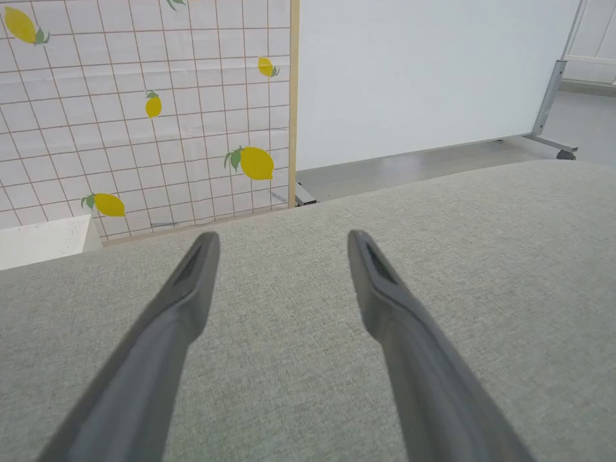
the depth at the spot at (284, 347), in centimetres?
~15.7 centimetres
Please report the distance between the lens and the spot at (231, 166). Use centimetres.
~67.1 centimetres
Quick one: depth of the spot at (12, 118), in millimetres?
~463 millimetres
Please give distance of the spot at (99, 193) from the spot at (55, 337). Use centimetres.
~53.1 centimetres
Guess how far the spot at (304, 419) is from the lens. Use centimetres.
~13.1 centimetres
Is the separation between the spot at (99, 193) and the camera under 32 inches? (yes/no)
yes
